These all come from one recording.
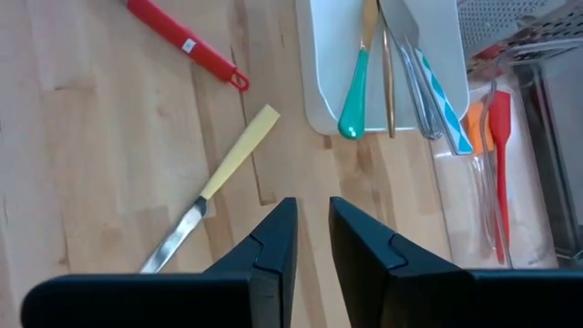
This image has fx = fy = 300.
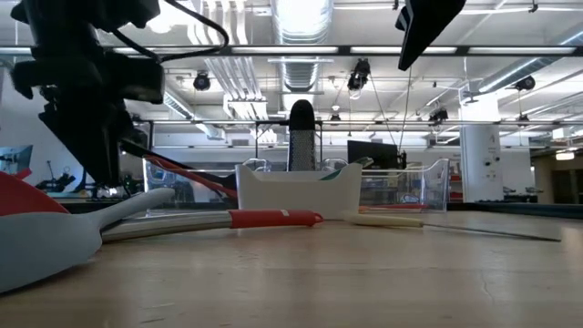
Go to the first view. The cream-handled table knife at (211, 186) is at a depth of 0.283 m.
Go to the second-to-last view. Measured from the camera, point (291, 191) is 0.306 m away.
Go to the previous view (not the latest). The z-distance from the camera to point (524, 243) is 0.365 m.
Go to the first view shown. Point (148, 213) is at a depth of 0.274 m.
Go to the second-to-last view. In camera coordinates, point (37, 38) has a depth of 0.264 m.
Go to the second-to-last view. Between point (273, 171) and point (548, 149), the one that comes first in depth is point (273, 171).
